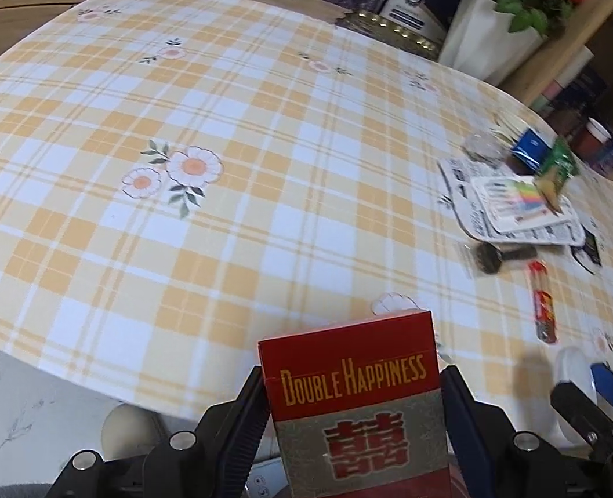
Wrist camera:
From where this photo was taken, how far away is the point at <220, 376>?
16.6 cm.

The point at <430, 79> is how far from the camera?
47.4 cm.

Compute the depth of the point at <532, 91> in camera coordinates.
52.1 cm.

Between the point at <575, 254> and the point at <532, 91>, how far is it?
36.7 cm.

